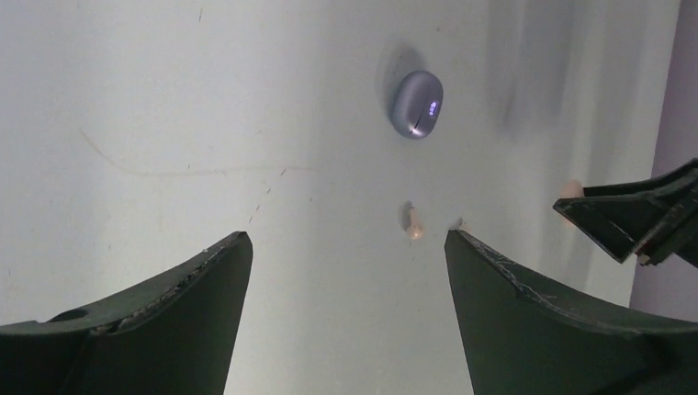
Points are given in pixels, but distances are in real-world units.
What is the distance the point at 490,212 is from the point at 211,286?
1.377 feet

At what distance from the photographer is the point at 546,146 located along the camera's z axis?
0.523 m

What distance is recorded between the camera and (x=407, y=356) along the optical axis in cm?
43.8

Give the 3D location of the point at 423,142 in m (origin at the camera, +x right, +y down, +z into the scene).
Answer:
(0.076, -0.056, 0.400)

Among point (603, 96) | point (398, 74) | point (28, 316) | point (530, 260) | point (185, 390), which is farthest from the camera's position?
point (603, 96)

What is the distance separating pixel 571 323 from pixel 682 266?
89.3 centimetres

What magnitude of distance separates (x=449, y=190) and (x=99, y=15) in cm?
34.4

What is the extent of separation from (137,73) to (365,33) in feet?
0.617

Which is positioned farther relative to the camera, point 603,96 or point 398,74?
point 603,96

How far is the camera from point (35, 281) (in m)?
0.244

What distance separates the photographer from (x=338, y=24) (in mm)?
328

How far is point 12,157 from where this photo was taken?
22.8 cm

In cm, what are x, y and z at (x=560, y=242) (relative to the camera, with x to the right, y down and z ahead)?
(31.4, 6.6, 58.2)

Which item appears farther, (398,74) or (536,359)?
(398,74)

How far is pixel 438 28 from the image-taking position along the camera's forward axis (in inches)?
15.26

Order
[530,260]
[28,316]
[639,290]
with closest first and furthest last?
[28,316] < [530,260] < [639,290]

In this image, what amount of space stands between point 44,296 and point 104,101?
0.418ft

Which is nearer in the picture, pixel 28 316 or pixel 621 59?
pixel 28 316

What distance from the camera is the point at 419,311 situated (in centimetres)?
43.7

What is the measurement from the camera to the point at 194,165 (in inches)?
11.17

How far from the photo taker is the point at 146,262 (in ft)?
0.907

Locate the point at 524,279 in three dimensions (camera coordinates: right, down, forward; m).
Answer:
(0.043, 0.020, 0.095)

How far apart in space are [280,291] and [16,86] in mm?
226
